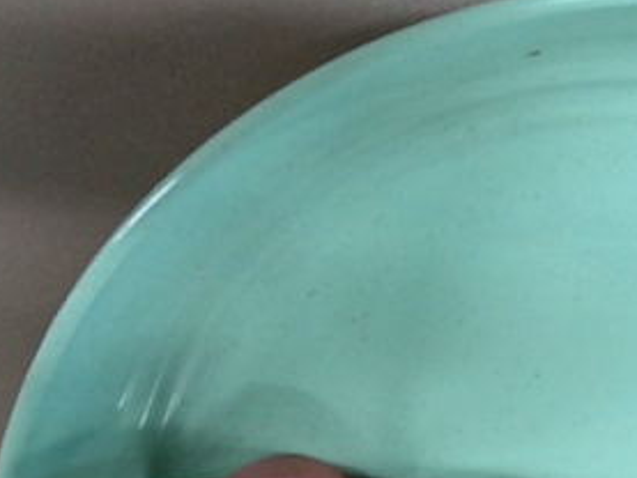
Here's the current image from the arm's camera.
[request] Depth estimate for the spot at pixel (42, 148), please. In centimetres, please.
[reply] The depth is 14.9 cm.
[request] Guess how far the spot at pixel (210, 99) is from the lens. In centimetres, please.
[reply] Its depth is about 14.5 cm.
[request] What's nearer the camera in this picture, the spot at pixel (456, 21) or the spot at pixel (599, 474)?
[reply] That's the spot at pixel (456, 21).
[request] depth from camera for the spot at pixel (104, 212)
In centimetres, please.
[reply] The depth is 15.1 cm.
